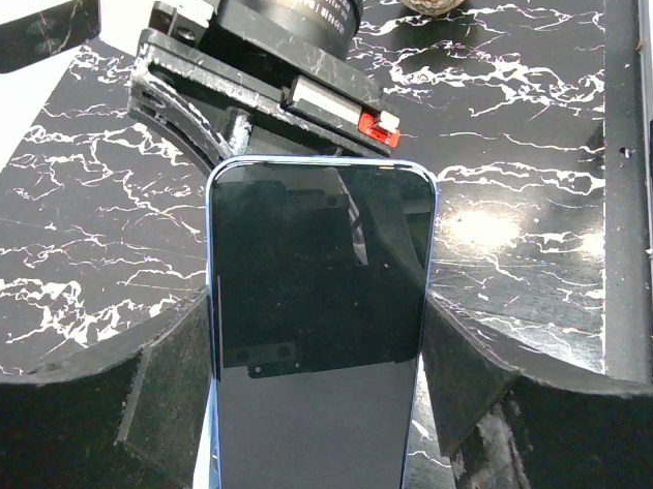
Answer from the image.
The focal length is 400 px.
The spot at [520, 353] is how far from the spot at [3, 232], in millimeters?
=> My estimate is 588 millimeters.
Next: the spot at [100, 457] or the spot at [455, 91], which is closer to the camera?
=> That would be the spot at [100, 457].
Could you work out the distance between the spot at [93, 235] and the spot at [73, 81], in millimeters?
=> Estimated: 282 millimeters.
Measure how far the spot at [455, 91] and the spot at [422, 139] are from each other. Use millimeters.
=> Around 71 millimeters.
